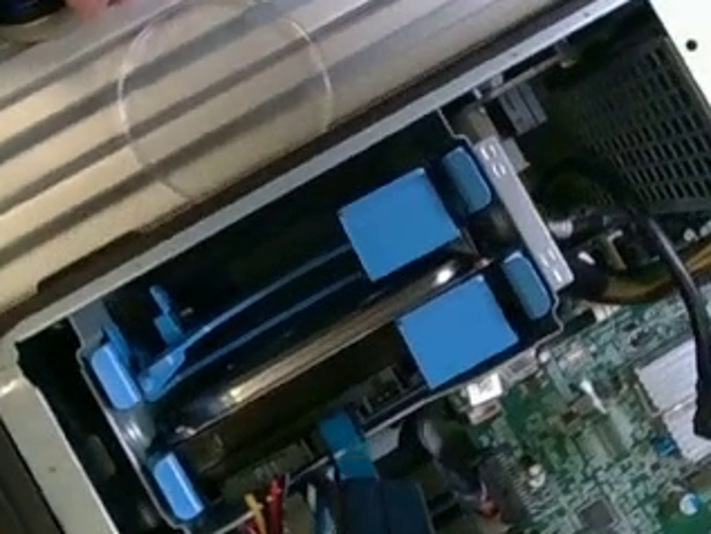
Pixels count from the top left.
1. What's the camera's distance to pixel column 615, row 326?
I'd say 38 cm.
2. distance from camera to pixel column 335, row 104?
It's about 39 cm away.
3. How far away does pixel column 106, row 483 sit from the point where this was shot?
The depth is 22 cm.
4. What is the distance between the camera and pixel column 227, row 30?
The camera is 39 cm from pixel column 227, row 30.
